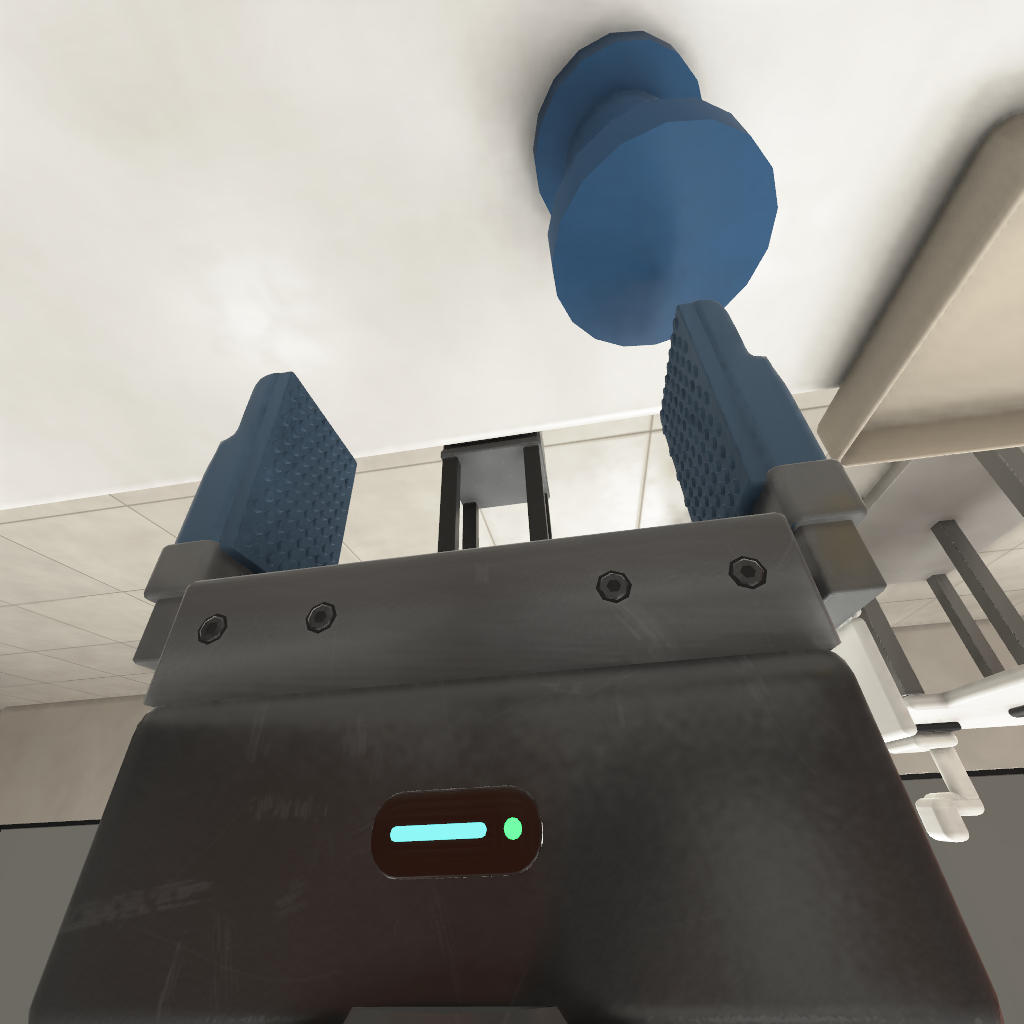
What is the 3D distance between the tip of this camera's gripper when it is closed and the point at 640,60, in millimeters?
109

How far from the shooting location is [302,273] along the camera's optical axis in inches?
7.59

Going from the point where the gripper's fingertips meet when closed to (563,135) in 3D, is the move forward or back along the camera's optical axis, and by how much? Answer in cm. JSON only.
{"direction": "forward", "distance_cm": 2.0}

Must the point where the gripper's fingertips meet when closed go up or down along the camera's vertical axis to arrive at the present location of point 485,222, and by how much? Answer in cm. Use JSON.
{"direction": "up", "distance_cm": 8.1}

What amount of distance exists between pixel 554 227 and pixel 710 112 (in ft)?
0.13

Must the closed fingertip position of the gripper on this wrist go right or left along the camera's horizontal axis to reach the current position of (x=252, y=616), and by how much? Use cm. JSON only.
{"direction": "left", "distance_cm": 3.4}

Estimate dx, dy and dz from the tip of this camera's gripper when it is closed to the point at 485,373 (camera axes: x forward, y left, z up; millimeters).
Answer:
(113, 8, 40)

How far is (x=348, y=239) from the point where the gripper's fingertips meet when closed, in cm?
11.1

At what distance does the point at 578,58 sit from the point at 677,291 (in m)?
0.08

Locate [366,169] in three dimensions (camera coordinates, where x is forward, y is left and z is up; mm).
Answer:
(163, 52, 122)

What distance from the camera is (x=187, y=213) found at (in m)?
0.17

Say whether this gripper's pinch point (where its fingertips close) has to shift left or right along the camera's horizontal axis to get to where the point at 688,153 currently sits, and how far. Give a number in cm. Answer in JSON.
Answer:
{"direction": "right", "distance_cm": 4.4}

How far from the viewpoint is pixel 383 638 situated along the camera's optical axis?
65 mm

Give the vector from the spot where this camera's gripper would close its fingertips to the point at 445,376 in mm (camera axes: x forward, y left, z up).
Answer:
(113, 29, 39)

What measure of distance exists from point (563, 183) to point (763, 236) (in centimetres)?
5.2

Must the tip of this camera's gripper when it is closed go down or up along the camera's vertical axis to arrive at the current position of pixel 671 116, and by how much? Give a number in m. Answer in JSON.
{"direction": "up", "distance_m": 0.052}

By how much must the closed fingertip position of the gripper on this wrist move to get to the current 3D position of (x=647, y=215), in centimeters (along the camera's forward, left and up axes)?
(-1.9, -3.8, 3.8)

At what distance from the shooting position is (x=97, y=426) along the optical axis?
25.9 centimetres

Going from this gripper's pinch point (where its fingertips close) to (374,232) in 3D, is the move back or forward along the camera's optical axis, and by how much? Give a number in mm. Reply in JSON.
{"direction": "forward", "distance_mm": 53}

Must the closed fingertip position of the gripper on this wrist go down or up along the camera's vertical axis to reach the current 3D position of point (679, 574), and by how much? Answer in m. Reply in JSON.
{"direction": "down", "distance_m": 0.041}
